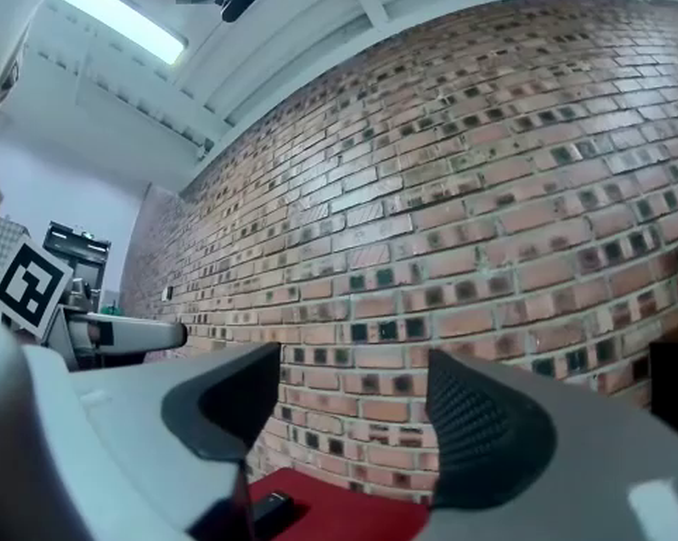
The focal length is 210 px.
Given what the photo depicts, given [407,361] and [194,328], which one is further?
[194,328]

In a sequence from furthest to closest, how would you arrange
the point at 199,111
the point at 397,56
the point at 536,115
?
1. the point at 199,111
2. the point at 397,56
3. the point at 536,115

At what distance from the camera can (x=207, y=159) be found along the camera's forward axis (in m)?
1.349

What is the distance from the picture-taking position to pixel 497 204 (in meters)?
0.423

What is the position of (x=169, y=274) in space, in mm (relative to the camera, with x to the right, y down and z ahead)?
(-1181, 59, 1291)

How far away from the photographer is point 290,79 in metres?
1.094

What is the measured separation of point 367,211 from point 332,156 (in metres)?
0.290

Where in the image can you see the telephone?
(273, 507)

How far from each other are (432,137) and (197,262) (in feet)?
4.143

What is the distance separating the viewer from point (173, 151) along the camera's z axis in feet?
4.367

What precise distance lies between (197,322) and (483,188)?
129.3 centimetres

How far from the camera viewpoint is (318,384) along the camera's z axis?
590 millimetres

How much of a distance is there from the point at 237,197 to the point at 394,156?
2.638 feet

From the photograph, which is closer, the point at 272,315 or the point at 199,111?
the point at 272,315

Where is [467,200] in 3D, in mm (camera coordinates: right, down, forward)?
(327, -173, 462)

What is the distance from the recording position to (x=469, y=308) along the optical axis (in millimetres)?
432

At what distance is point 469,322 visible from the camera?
0.428m

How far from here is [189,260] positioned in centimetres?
115.0
